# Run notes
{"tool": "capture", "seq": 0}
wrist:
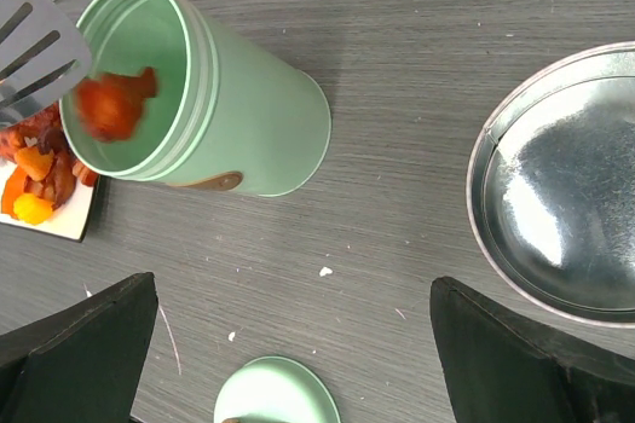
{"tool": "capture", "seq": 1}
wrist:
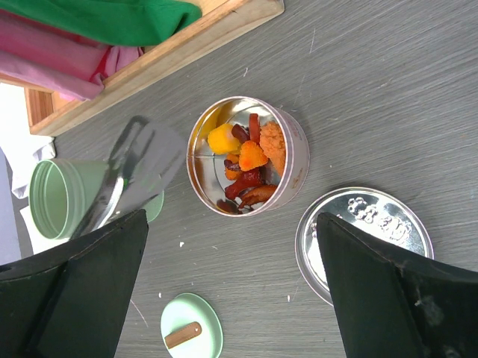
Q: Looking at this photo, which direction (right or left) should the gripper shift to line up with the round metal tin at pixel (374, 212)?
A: right
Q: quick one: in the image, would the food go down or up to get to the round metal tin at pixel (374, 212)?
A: down
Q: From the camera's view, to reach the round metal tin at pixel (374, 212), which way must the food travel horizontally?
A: right
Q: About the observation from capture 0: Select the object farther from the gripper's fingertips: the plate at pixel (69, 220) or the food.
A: plate
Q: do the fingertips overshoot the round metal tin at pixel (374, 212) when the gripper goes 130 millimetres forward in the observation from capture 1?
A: Yep.
